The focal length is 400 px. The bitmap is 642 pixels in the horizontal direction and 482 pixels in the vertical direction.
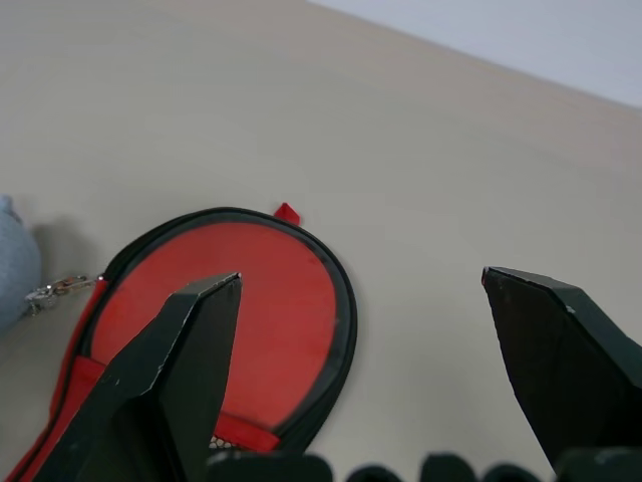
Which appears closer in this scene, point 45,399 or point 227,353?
point 227,353

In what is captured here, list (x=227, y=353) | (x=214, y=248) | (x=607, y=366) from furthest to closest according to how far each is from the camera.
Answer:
1. (x=214, y=248)
2. (x=227, y=353)
3. (x=607, y=366)

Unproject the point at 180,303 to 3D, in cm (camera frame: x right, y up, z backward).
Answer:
(-2.6, -1.2, -7.6)

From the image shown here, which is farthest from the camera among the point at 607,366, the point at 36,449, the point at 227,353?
the point at 36,449

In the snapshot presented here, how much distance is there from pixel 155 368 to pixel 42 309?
0.24 metres

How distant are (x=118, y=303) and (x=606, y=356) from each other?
252 millimetres

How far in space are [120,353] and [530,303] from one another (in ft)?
0.26

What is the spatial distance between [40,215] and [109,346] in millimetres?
127

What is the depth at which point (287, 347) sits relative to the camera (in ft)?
0.80

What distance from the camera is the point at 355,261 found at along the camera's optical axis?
11.61 inches

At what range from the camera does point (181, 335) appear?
0.07 metres

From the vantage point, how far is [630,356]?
6.2 centimetres

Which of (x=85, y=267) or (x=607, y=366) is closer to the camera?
(x=607, y=366)

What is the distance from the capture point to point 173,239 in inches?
11.02

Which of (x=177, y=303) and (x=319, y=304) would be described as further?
(x=319, y=304)

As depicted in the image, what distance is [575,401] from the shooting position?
0.07 meters

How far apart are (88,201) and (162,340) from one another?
0.923ft

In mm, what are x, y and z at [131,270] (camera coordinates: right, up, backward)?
(-122, -20, -261)

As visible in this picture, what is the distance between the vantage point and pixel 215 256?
0.28 m

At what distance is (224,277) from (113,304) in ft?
0.61

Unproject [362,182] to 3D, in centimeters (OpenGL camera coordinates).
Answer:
(4.1, 5.1, -34.4)

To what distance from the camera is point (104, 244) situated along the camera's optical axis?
0.28m

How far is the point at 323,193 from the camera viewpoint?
13.06 inches
